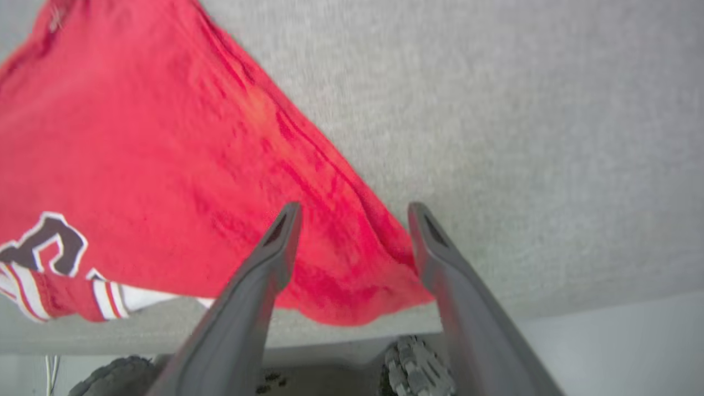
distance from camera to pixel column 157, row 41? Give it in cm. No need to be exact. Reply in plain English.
Roughly 15 cm.

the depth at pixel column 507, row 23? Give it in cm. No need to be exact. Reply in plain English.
Roughly 12 cm from the viewpoint.

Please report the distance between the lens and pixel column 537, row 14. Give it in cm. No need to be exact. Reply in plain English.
Roughly 11 cm.

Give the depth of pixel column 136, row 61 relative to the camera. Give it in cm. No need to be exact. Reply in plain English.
Roughly 15 cm from the viewpoint.

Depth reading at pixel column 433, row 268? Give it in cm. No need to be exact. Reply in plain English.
I'd say 8 cm.

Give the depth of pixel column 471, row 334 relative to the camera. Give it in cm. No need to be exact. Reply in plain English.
Estimated at 6 cm.

